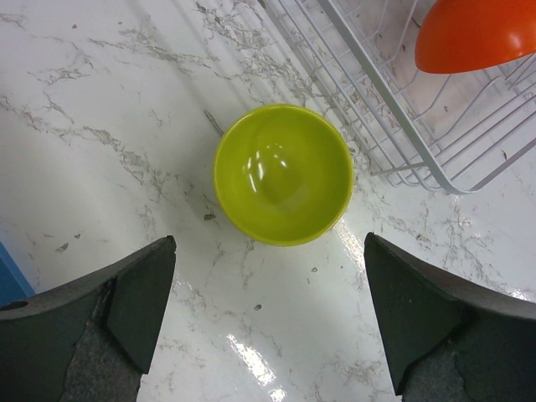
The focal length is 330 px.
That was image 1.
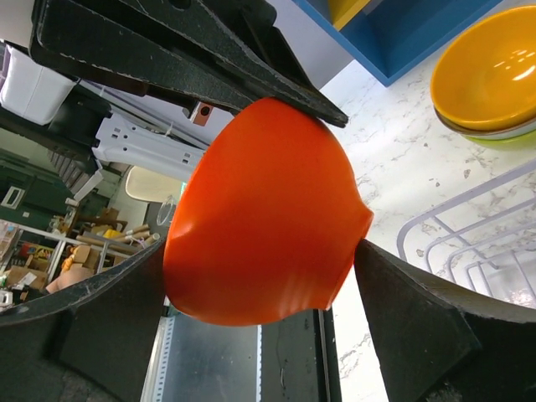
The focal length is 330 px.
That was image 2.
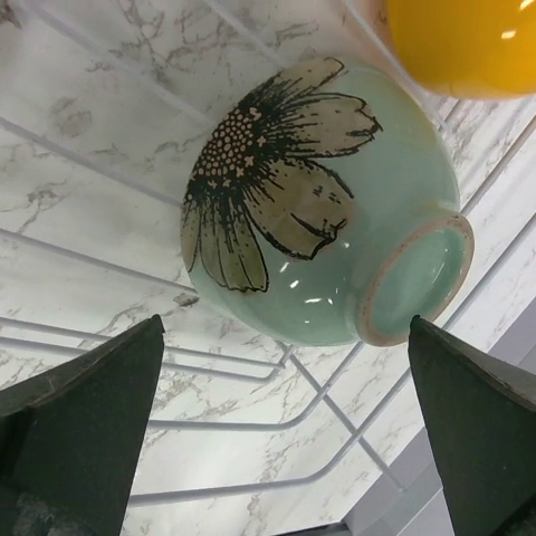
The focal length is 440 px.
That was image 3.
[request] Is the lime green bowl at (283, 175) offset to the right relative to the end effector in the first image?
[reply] Yes.
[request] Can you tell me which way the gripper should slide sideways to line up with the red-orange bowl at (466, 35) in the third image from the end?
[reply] Right.
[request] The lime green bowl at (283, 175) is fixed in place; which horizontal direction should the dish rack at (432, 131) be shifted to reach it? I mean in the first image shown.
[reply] Left.
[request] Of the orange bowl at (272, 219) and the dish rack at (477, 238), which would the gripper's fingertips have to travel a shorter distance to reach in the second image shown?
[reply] The orange bowl.
